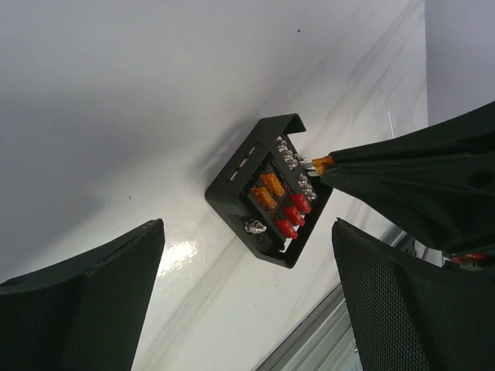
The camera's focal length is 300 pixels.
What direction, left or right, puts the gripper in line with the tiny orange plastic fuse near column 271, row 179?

My answer: right.

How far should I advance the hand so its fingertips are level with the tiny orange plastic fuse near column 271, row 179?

About 0.054 metres along the axis.

